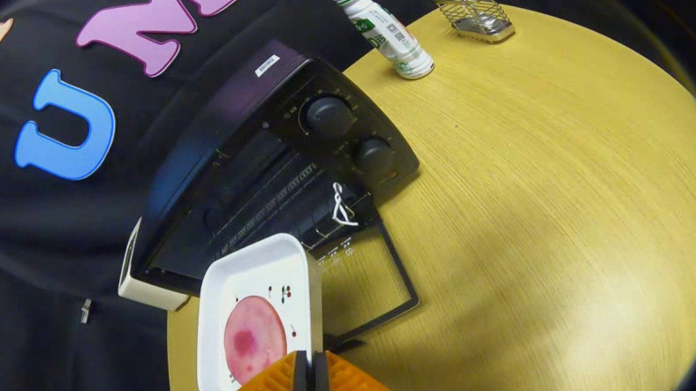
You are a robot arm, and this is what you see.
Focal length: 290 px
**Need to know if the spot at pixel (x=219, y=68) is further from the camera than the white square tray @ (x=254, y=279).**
Yes

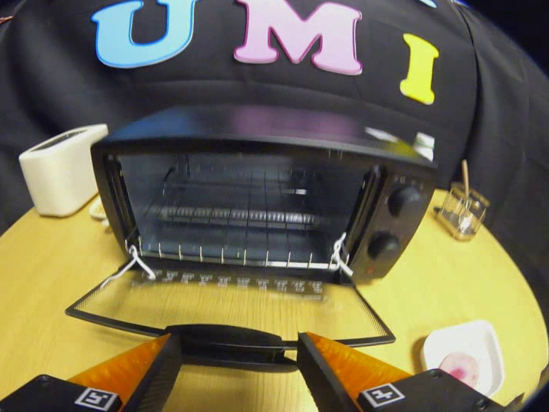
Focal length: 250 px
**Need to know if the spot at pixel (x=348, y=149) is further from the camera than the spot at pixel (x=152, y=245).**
No

